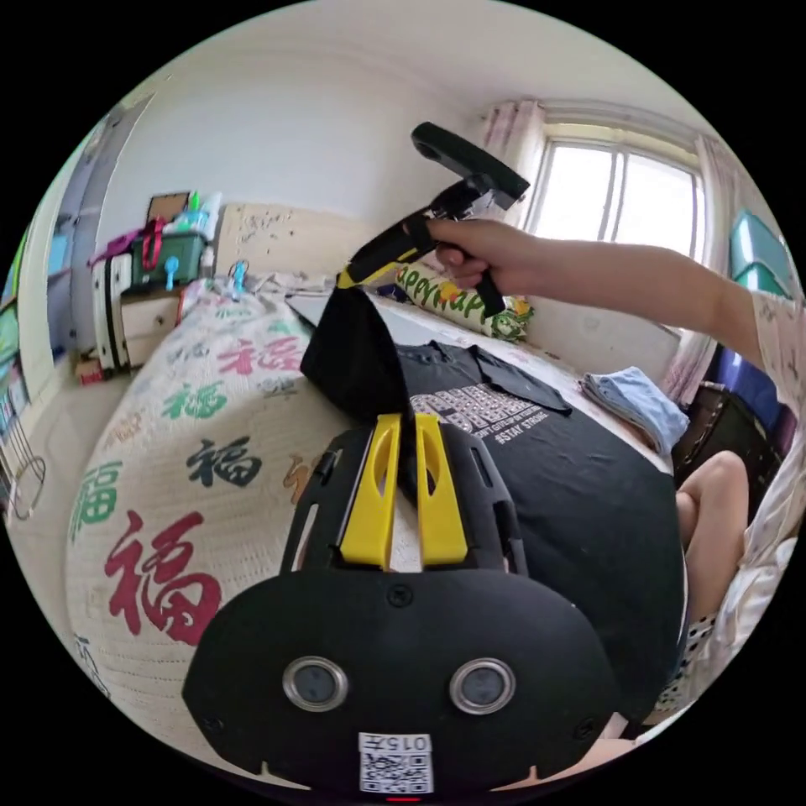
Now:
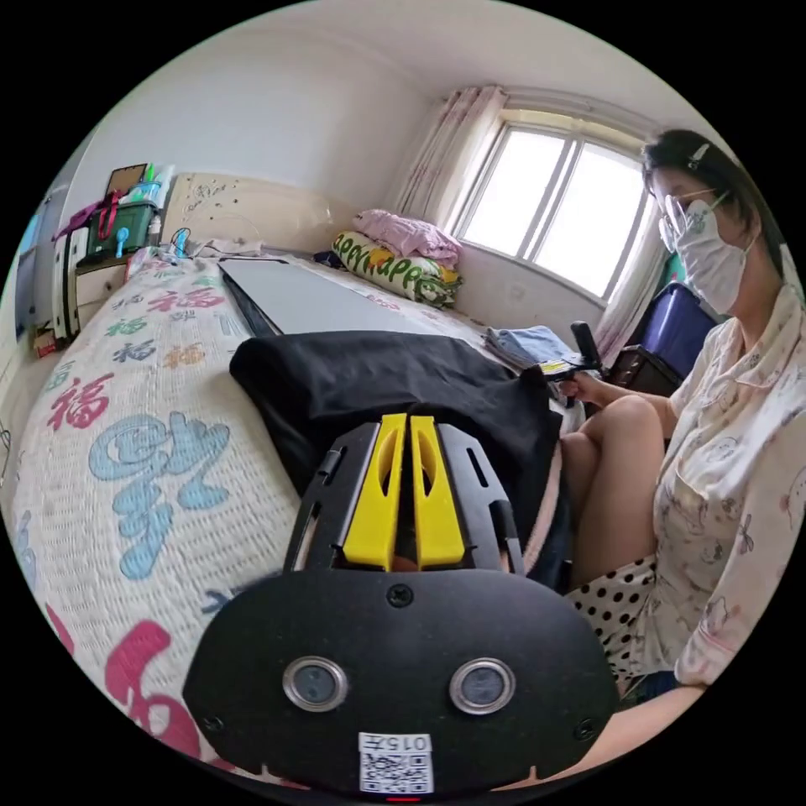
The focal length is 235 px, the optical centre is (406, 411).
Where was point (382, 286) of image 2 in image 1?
[455, 322]
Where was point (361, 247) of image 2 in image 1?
[428, 280]
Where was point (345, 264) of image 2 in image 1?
[412, 297]
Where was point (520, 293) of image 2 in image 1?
[595, 324]
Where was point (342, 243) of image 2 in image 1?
[407, 275]
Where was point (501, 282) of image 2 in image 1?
[574, 312]
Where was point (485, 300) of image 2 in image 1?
[559, 331]
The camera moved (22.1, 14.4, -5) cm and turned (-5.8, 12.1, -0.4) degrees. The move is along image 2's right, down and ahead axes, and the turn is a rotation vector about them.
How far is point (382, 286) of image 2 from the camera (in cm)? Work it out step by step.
Match in image 1: (455, 322)
Lens distortion: too large to triangulate
Depth by eye: about 168.9 cm
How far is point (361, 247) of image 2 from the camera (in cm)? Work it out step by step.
Match in image 1: (428, 280)
Lens distortion: too large to triangulate
Depth by eye: about 173.6 cm
